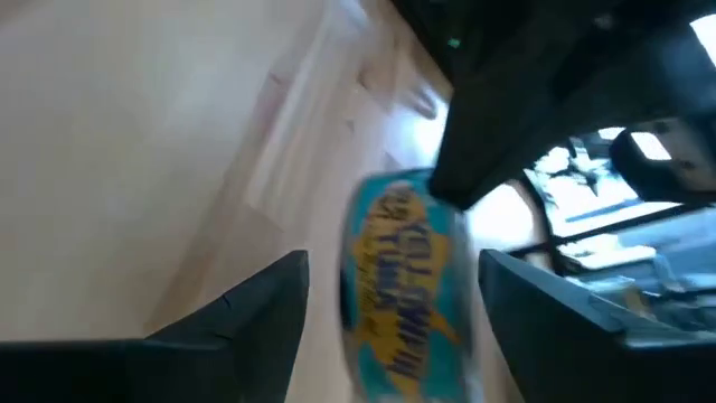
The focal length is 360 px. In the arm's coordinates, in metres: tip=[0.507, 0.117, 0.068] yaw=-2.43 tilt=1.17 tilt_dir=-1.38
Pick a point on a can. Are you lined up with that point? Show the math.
Can: at (408, 284)
Where the gripper would land if lowered vertically: (400, 264)
Error right in the picture ≈ -0.008 m, ignoring height (the point only appears right of the landing spot because of the viewpoint)
Error up in the picture ≈ -0.011 m
Picture right, in the arm's axes = (cos(yaw), sin(yaw)) = (cos(-2.43), sin(-2.43)) = (-0.757, -0.653)
Picture up, in the arm's axes = (-sin(yaw), cos(yaw)) = (0.653, -0.757)
Move = error right × picture right + error up × picture up = -0.008 × (-0.757, -0.653) + (-0.011) × (0.653, -0.757) = (-0.001, 0.014) m
New position = tip + move = (0.507, 0.117) + (-0.001, 0.014) = (0.506, 0.131) m
Distance to move = √((-0.001)² + 0.014²) = 0.014 m
Lined up (within 0.02 m)? 0.014 < 0.02, so yes
